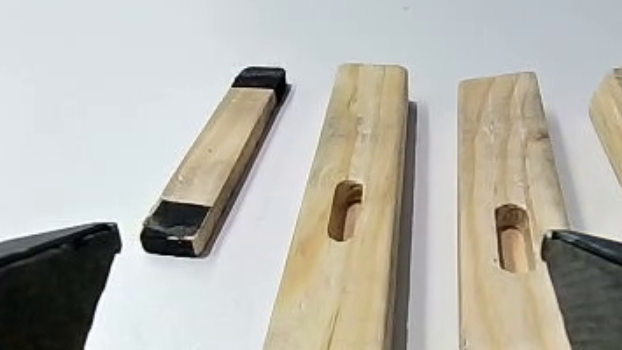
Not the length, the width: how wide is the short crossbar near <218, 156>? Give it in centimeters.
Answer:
2.8 cm
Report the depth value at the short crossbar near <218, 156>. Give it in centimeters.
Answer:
22.8 cm
